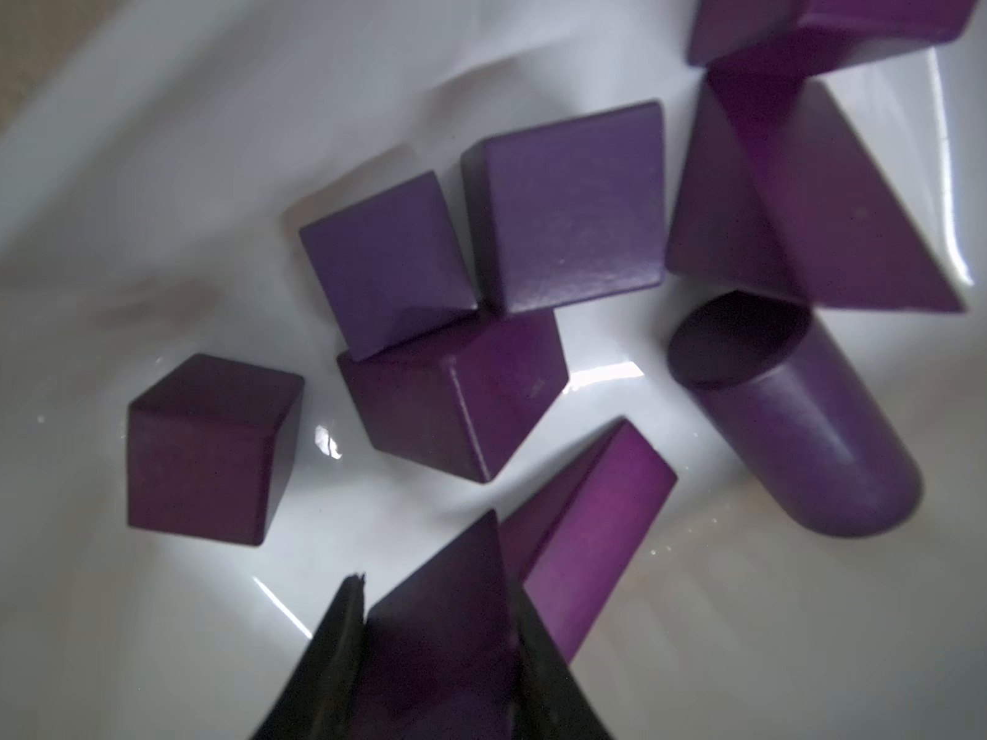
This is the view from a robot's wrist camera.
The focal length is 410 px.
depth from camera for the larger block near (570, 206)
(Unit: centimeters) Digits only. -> 7.1
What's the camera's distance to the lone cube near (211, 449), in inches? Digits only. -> 3.3
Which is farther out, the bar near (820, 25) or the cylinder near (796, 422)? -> cylinder
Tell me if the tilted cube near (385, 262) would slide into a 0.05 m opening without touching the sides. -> yes
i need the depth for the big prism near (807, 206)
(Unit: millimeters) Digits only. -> 75
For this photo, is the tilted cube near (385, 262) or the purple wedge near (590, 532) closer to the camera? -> tilted cube
